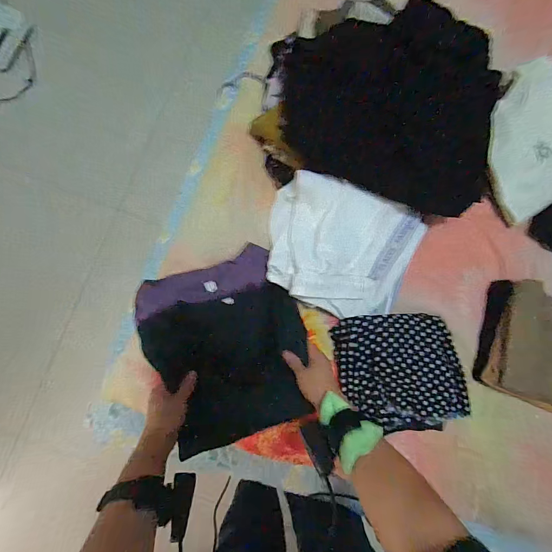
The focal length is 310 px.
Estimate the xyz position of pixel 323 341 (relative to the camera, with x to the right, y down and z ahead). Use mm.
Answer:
(93, 127, 606)

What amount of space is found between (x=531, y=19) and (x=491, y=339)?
660 mm

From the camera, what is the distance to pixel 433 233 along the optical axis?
63.6cm

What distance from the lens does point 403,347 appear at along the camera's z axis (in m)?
0.578

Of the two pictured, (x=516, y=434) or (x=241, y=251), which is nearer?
(x=241, y=251)

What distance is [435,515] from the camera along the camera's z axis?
331 mm

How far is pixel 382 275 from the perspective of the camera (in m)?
0.591

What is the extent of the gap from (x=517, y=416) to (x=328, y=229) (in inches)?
21.67

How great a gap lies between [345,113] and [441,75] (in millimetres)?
166

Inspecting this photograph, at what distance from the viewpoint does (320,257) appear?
0.554 meters

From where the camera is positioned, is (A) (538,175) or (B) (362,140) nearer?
(B) (362,140)

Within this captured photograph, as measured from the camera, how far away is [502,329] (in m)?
0.610

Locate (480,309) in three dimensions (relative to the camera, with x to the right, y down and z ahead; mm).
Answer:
(421, 68, 633)

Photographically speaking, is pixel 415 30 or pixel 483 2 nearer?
pixel 415 30

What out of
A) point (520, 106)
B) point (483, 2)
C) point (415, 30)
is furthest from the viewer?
point (483, 2)

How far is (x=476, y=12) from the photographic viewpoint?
668 millimetres

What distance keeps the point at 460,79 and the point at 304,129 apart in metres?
0.266

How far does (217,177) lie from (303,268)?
232mm

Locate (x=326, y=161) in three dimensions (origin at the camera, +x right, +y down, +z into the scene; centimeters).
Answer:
(8.8, -20.1, 54.4)

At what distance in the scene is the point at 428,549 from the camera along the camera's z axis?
320mm

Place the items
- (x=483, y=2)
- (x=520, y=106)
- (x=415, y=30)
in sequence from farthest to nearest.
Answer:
(x=483, y=2) → (x=520, y=106) → (x=415, y=30)

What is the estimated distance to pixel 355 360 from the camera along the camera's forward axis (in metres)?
0.581

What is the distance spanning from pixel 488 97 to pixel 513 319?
420mm
